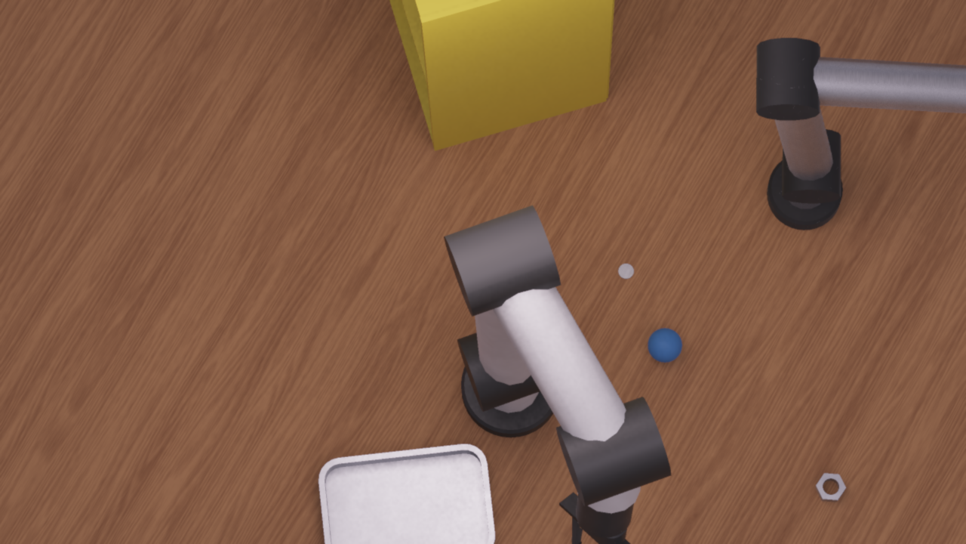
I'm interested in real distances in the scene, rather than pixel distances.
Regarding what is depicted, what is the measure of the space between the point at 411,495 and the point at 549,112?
51.2 centimetres

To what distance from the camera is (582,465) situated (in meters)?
4.370

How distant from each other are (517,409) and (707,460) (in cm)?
24.6

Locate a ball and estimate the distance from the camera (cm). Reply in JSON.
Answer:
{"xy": [665, 345], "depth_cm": 494.3}

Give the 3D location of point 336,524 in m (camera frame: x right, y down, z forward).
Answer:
(-0.180, 0.312, 4.939)

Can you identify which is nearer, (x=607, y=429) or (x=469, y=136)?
(x=607, y=429)

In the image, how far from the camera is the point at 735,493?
4.944 m

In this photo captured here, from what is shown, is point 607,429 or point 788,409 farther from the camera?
point 788,409

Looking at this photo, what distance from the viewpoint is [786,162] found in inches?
191.66

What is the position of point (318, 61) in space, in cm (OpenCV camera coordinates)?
(-20.8, -26.7, 507.2)

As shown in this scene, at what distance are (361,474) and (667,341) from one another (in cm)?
41.2

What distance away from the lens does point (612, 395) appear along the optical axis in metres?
4.380

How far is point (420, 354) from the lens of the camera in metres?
4.987

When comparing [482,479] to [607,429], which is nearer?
[607,429]

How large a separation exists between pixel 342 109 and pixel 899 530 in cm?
87.8

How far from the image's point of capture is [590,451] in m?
4.373

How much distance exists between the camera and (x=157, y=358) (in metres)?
4.991

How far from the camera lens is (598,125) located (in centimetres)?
504.9
